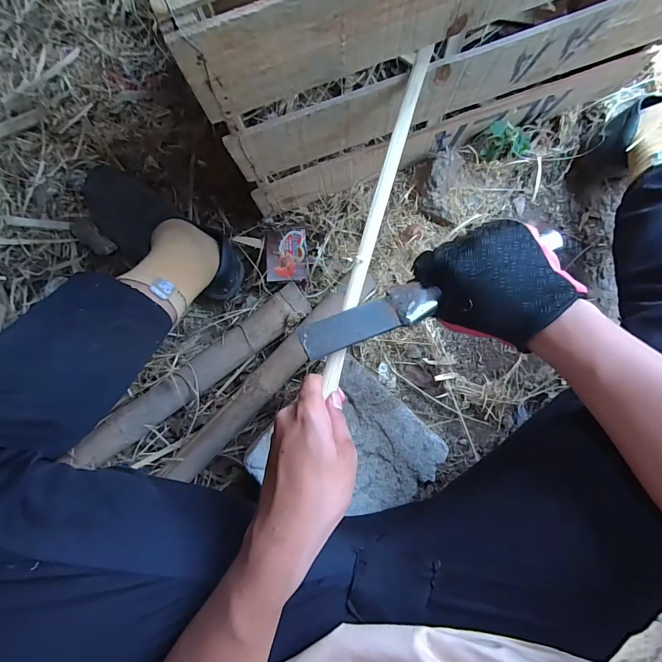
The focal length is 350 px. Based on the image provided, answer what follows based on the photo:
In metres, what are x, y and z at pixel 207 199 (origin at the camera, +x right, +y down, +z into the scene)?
(-0.207, -0.221, 0.596)

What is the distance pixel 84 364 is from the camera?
13.67 inches

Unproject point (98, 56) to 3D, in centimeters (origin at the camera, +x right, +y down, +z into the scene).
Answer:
(-39.7, -47.0, 60.7)

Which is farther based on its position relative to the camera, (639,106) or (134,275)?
(639,106)

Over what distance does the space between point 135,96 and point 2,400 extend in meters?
0.577

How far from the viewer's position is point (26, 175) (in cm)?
59.8

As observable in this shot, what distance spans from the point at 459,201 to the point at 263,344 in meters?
0.375

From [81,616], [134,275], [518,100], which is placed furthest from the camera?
[518,100]

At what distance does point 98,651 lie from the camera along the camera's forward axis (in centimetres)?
25.5

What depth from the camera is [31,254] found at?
600 mm

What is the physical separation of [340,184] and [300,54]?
26.0 centimetres

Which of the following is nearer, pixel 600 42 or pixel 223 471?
pixel 600 42

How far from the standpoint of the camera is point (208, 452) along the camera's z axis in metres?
0.532

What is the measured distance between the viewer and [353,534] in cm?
35.0

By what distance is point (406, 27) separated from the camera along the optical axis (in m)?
0.306

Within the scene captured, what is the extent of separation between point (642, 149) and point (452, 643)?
63.2cm

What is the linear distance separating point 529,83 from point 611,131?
184mm

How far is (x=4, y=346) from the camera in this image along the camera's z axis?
313 mm

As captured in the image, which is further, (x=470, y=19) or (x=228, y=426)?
(x=228, y=426)

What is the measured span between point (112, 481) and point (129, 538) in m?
0.047

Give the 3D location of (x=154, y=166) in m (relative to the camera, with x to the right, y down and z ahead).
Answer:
(-0.301, -0.281, 0.605)

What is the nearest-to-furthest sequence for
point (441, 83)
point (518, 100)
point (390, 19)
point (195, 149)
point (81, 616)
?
point (81, 616) < point (390, 19) < point (441, 83) < point (518, 100) < point (195, 149)

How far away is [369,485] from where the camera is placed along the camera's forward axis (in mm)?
447
